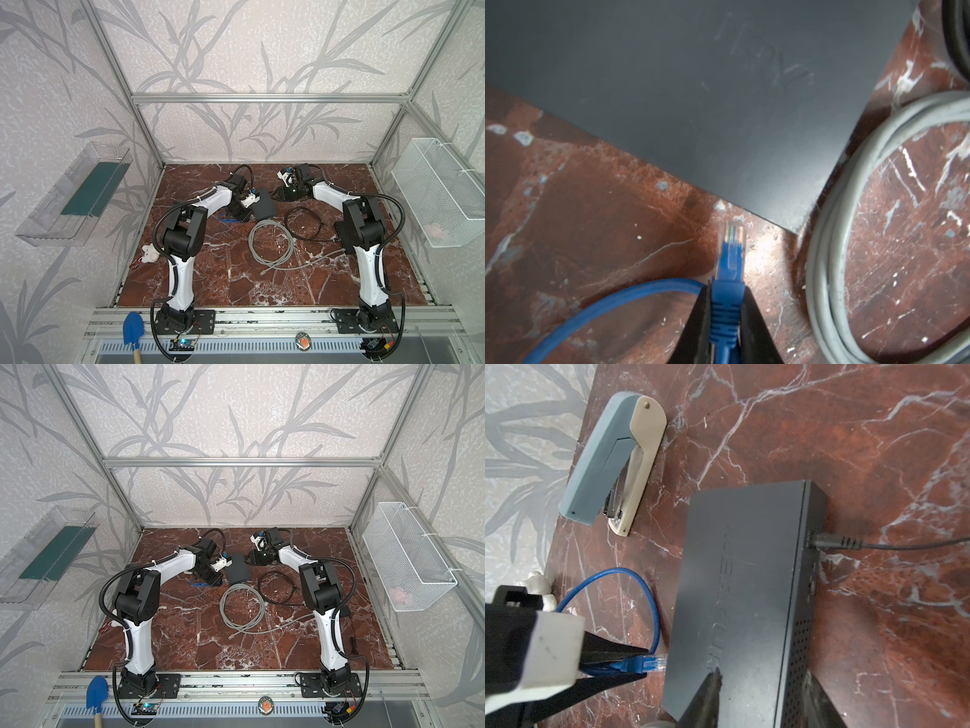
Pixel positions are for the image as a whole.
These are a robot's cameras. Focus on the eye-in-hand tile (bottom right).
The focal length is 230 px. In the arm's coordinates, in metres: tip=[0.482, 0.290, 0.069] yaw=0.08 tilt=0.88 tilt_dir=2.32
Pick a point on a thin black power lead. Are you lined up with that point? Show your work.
Thin black power lead: at (835, 543)
Going straight down, the gripper lands at: (790, 665)
Gap right in the picture ≈ 0.023 m
Gap up in the picture ≈ 0.059 m
Picture right, in the arm's axes = (cos(yaw), sin(yaw)) = (cos(0.08), sin(0.08)) = (0.997, 0.080)
Picture up, in the arm's axes = (-sin(yaw), cos(yaw)) = (-0.080, 0.997)
Move = gap right × picture right + gap up × picture up = 0.023 × (0.997, 0.080) + 0.059 × (-0.080, 0.997) = (0.018, 0.061) m
New position = tip + move = (0.482, 0.290) + (0.018, 0.061) = (0.500, 0.351) m
Distance to move = √(0.018² + 0.061²) = 0.064 m
Lined up (within 0.02 m)? 0.064 ≥ 0.02, so no
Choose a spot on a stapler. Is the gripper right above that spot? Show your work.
Stapler: at (615, 461)
Going straight down, the gripper lands at: (790, 665)
Gap right in the picture ≈ -0.197 m
Gap up in the picture ≈ 0.166 m
Picture right, in the arm's axes = (cos(yaw), sin(yaw)) = (cos(0.08), sin(0.08)) = (0.997, 0.080)
Picture up, in the arm's axes = (-sin(yaw), cos(yaw)) = (-0.080, 0.997)
Move = gap right × picture right + gap up × picture up = -0.197 × (0.997, 0.080) + 0.166 × (-0.080, 0.997) = (-0.210, 0.150) m
New position = tip + move = (0.482, 0.290) + (-0.210, 0.150) = (0.272, 0.440) m
Distance to move = √((-0.210)² + 0.150²) = 0.258 m
Lined up (within 0.02 m)? 0.258 ≥ 0.02, so no
